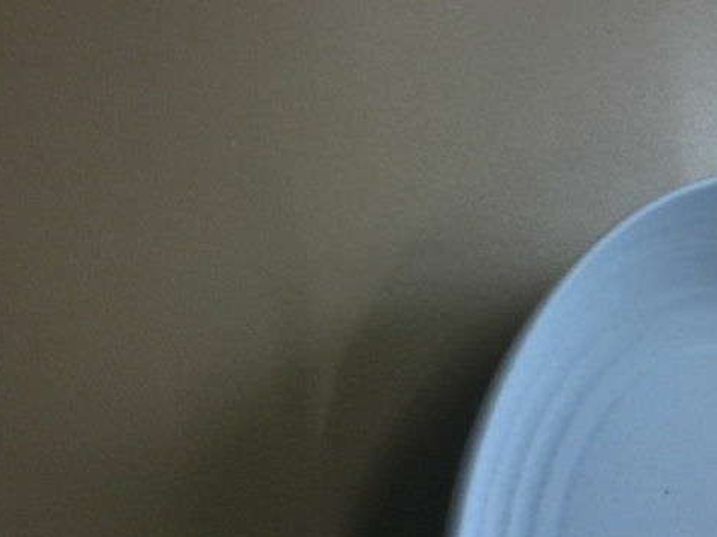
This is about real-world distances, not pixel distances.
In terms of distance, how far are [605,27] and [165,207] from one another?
0.490 ft

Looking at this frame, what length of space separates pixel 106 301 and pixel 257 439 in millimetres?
46

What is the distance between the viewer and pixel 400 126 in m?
0.192

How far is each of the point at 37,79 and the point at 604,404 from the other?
161 mm

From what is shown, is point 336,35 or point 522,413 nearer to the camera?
point 522,413

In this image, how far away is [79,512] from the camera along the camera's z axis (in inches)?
5.89

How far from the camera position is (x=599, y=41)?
0.719 feet

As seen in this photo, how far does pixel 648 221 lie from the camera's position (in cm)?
17.6

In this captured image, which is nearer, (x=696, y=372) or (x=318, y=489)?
(x=318, y=489)

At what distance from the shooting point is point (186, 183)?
170mm

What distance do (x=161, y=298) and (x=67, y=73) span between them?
57 millimetres

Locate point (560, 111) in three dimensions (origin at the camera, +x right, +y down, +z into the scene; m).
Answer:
(0.061, -0.047, 0.209)

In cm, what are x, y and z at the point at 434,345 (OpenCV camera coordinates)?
(2.0, 2.0, 18.0)

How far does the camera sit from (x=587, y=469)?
0.180 m

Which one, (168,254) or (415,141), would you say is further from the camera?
(415,141)

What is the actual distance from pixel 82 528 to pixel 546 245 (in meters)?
0.136

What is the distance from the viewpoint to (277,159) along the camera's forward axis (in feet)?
0.585

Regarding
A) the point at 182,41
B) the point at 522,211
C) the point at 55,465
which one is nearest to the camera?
the point at 55,465

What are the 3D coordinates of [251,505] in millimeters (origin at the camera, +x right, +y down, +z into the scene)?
(-24, 53, 159)

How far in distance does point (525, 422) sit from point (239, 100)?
10.6 centimetres

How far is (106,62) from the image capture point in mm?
169

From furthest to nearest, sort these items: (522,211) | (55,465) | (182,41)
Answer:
(522,211) → (182,41) → (55,465)

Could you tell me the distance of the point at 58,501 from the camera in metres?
0.149
